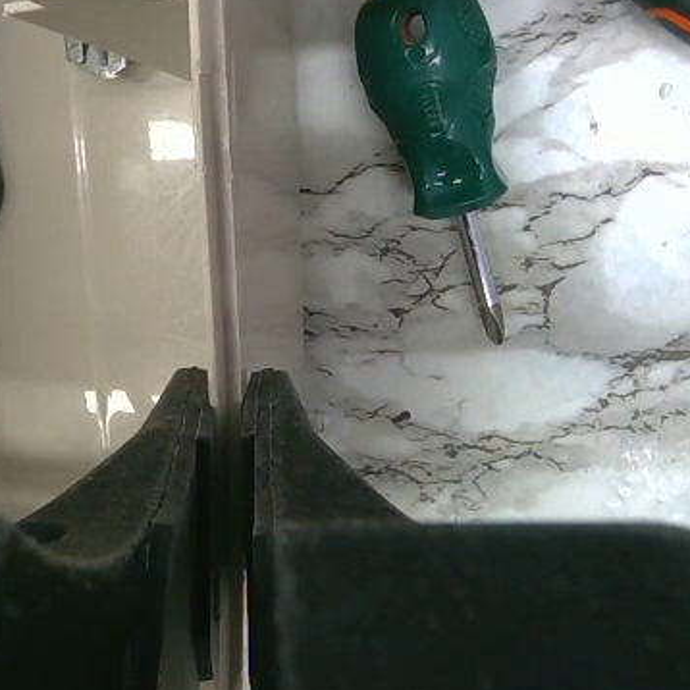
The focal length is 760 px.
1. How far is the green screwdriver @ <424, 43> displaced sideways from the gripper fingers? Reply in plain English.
Just about 1.7 inches right.
